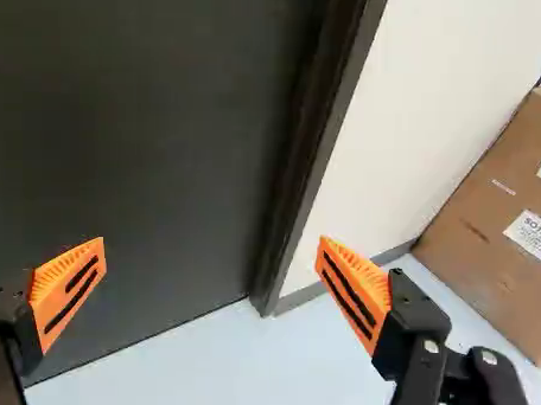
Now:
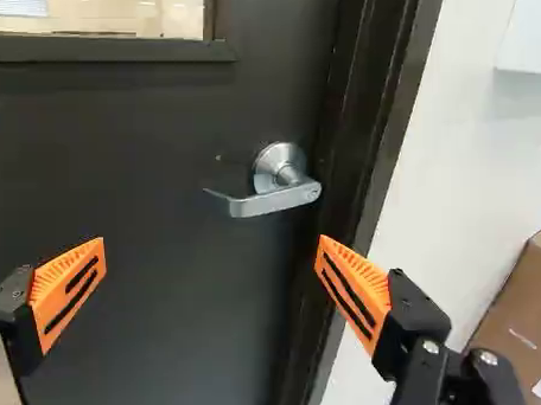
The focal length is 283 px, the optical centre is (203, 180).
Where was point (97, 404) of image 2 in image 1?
[116, 187]
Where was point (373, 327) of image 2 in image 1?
on the gripper
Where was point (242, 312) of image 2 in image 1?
[244, 118]
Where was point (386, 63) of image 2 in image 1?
out of view
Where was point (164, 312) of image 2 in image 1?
[172, 99]
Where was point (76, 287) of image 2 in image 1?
on the gripper
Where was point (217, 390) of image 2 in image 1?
[219, 198]
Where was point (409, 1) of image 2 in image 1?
out of view
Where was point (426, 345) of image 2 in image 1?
on the gripper
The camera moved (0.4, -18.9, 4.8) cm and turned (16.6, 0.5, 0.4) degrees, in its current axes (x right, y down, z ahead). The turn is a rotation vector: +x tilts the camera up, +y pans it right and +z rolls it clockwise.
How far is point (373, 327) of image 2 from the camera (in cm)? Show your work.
Match in image 1: it moves with the camera, so can't triangulate
Estimated depth ≈ 12.2 cm
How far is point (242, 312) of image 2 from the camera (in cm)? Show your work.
Match in image 1: (244, 118)
Lens distortion: small
Without the rotation = (244, 118) rotated by (-16.6, -0.5, -0.4) degrees = (241, 201)
Shift in y = 201 - 312 = -111 px
Pixels from centre = 201 - 180 = 21 px
Depth = (focal length * move down - pixels from centre * move ahead) / shift = (283 * (-18.9) - 21 * 4.8) / (-111) = (-5348.7 - 100.8) / (-111) = -5449.5 / (-111) = 49.1 cm
